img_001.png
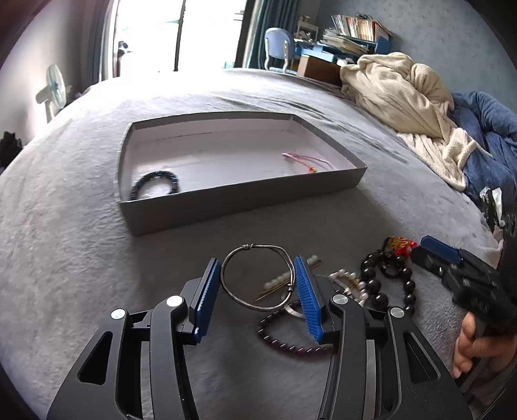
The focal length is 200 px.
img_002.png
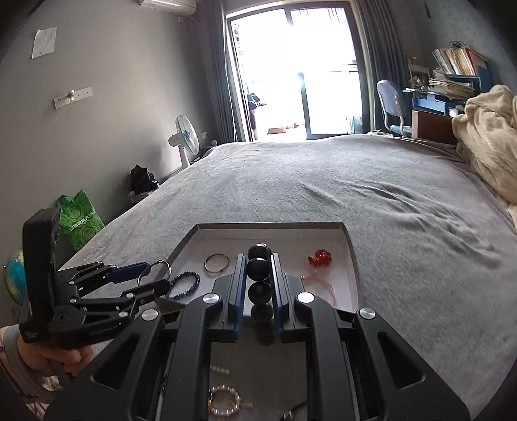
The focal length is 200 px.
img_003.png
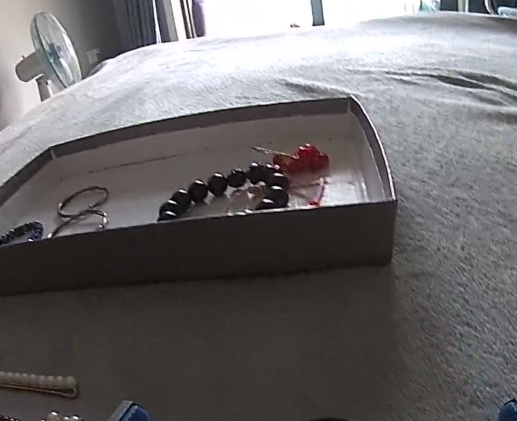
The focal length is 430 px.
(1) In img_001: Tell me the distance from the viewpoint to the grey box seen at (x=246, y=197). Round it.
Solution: ~17cm
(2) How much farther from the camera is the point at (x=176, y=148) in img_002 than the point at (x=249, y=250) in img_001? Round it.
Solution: 178cm
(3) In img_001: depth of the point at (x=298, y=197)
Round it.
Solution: ~21cm
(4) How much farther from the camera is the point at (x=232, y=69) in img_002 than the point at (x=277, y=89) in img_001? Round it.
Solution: 143cm
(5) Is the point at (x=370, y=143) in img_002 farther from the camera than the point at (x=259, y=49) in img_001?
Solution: No
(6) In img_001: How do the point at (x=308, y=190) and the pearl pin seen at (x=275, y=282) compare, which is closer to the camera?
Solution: The pearl pin seen at (x=275, y=282)
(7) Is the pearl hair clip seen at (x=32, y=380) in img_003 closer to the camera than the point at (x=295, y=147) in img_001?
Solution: Yes
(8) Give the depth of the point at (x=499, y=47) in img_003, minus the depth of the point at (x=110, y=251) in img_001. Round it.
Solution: 59cm
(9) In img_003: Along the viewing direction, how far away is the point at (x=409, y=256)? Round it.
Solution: ~21cm
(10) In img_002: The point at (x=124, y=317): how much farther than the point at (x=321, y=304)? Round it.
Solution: ~4cm
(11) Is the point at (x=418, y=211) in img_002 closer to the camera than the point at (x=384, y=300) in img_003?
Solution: No
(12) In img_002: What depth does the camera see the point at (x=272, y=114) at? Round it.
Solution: ~282cm
